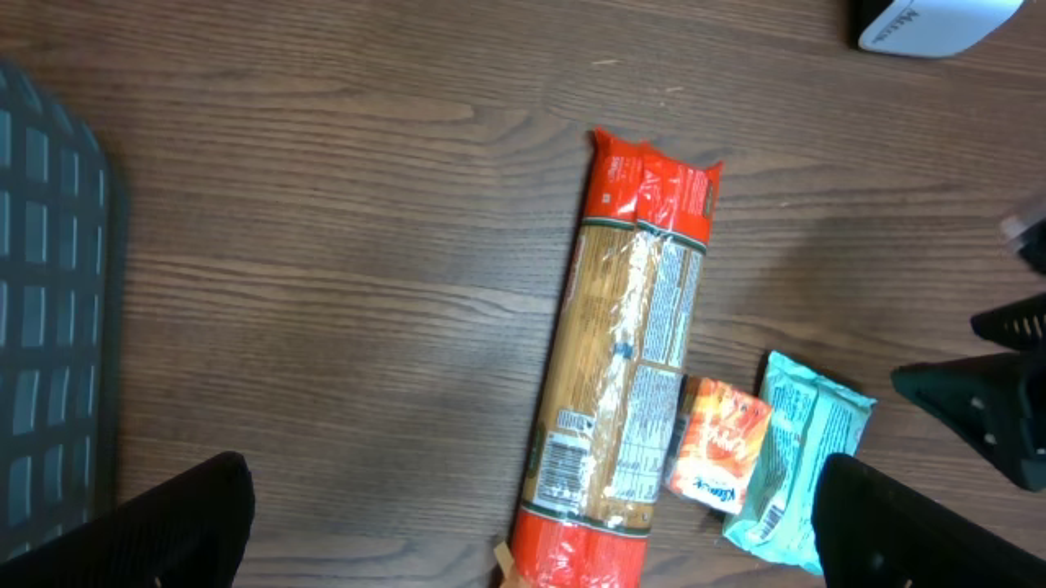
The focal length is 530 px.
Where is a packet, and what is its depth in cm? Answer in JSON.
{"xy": [724, 417], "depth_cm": 33.5}
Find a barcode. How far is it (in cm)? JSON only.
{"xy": [564, 458], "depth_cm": 31.7}
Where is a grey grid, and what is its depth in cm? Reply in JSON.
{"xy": [53, 162], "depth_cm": 25.2}
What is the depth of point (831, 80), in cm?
39.8
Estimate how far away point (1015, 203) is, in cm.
40.9
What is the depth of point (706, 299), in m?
0.370
